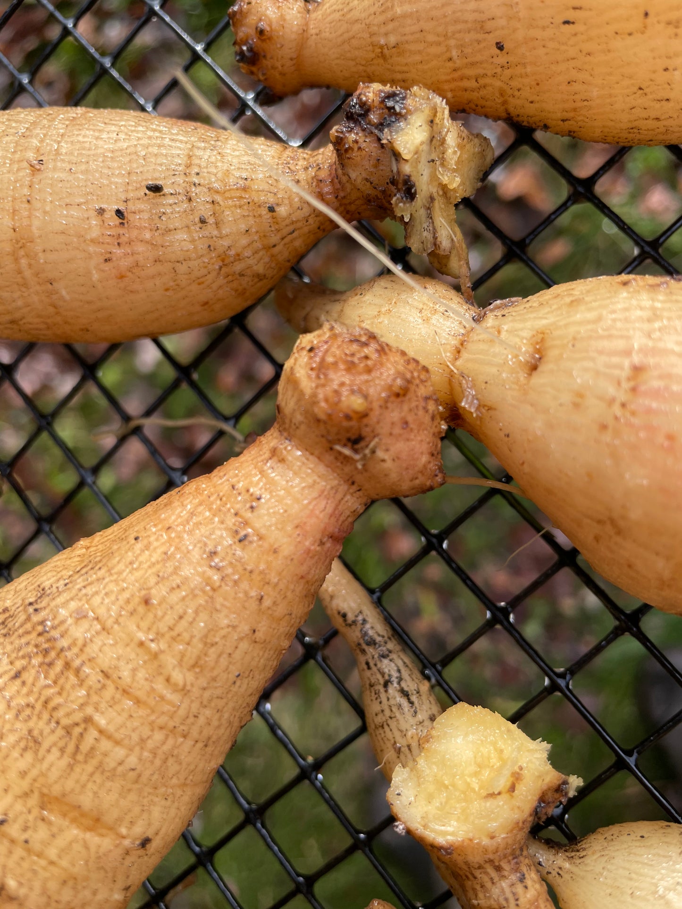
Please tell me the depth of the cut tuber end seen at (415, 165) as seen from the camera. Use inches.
7.2 in
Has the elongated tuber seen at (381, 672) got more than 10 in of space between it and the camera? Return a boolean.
false
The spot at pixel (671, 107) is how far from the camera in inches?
7.2 in
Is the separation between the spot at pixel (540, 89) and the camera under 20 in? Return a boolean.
true
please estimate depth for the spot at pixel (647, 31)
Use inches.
6.9 in
